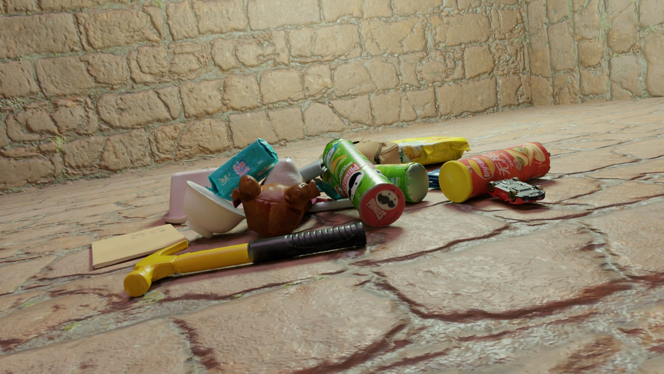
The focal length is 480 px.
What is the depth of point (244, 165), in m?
0.818
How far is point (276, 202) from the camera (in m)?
0.739
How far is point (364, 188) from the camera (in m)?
0.759
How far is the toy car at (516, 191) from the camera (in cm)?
72.9
